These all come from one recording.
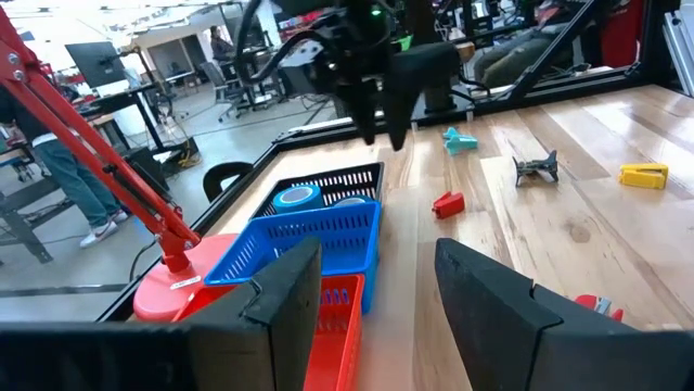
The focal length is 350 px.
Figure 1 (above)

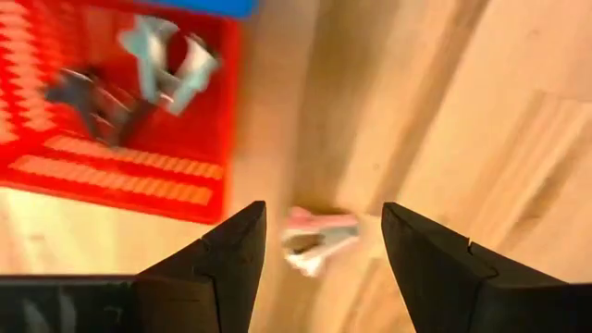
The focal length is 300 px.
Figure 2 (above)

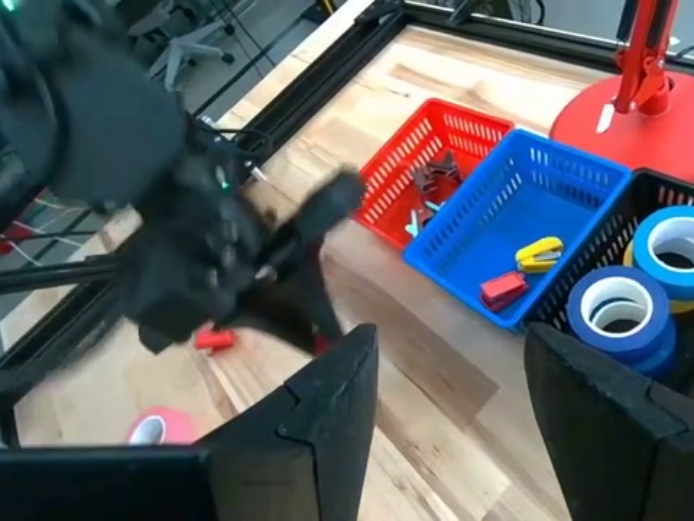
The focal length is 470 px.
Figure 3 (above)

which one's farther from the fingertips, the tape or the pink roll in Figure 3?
pink roll
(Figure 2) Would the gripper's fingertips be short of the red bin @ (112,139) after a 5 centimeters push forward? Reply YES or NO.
YES
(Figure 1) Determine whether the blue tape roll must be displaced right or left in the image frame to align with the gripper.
right
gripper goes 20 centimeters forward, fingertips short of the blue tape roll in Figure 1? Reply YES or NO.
YES
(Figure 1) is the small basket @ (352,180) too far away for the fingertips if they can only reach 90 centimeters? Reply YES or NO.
NO
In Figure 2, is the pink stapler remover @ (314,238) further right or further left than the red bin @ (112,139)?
right
